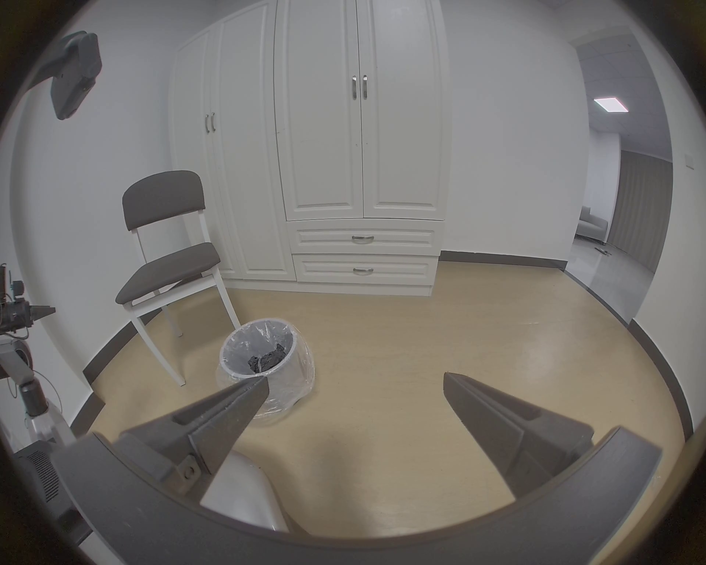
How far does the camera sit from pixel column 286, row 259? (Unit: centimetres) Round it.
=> ~106 cm
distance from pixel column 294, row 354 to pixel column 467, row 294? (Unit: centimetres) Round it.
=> ~106 cm
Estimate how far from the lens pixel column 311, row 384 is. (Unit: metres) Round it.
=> ~0.53 m
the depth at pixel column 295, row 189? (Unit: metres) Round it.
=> ~0.85 m
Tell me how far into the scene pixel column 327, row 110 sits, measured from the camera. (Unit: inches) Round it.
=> ~26 in
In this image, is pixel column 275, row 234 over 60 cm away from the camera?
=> yes
